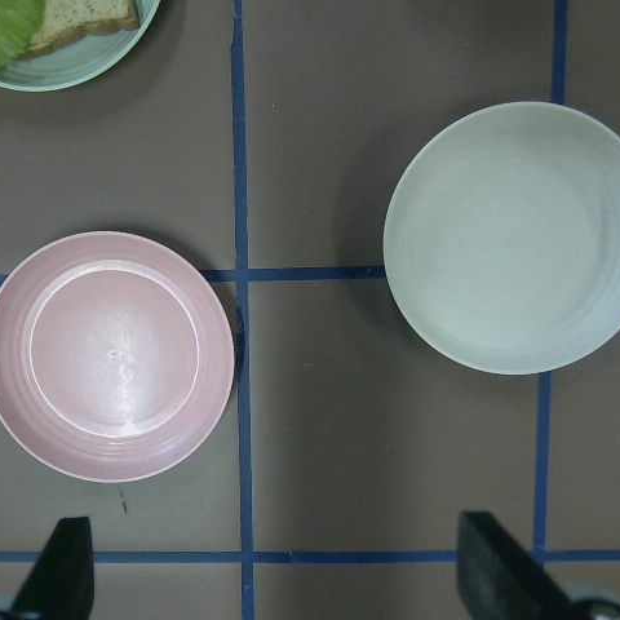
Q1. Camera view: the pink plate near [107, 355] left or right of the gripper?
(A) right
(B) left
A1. B

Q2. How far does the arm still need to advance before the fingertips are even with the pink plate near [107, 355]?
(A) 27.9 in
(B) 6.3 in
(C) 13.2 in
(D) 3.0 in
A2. C

